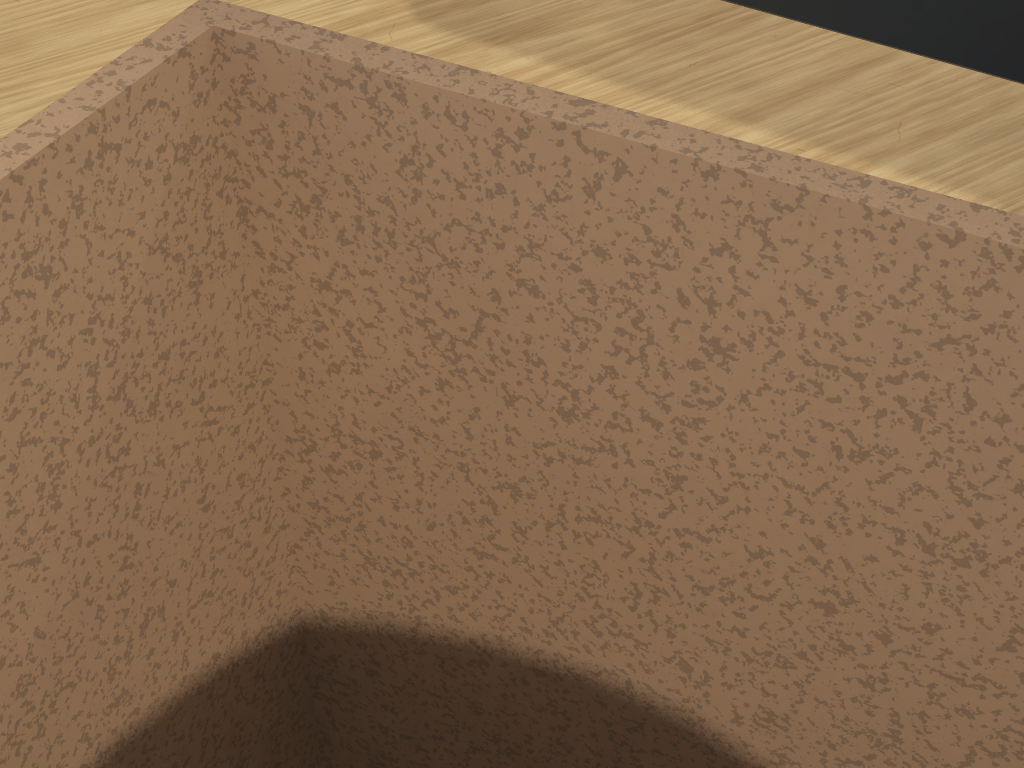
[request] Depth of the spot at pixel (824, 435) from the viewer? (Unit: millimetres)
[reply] It's roughly 228 mm from the lens.
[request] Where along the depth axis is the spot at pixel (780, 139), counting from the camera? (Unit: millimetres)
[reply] Estimated at 617 mm.
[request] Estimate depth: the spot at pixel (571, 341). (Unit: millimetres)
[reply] Its depth is about 241 mm.
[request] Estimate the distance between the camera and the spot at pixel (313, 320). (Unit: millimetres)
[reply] 267 mm or so.
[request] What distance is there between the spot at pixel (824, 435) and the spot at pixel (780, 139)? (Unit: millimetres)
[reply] It comes to 407 mm.
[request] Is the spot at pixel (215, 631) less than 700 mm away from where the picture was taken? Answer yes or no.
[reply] Yes.
